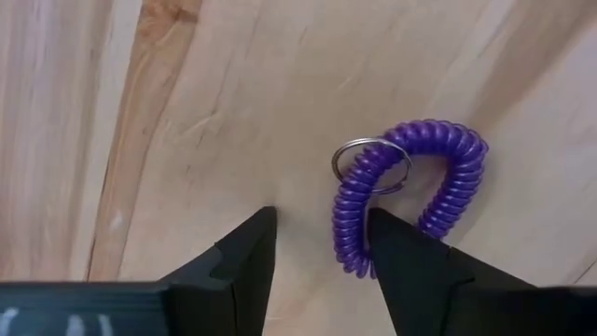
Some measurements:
Q: In this picture, how far from the camera is the purple spring keychain at 438,140 (centimetres)? Reply in plain English.
A: The z-distance from the camera to the purple spring keychain at 438,140 is 8.3 cm.
Q: From this vantage point, how far off is the point at 43,21 (centimetres)? Reply in plain English.
A: The point at 43,21 lies at roughly 7.7 cm from the camera.
Q: Camera-to-point at 255,76 range (centimetres)? Reply in plain English.
A: The camera is separated from the point at 255,76 by 8.2 cm.
Q: What depth does the camera see the point at 131,266 at (centimetres)? Reply in plain English.
A: The distance from the camera to the point at 131,266 comes out to 11.0 cm.
Q: I need to know if the point at 493,67 is closer than 6 cm to the camera. (Y/N)
A: N
Q: How far off is the point at 371,37 from whoever took this picture (centimetres)? Reply in plain English.
A: The point at 371,37 has a depth from the camera of 7.7 cm.
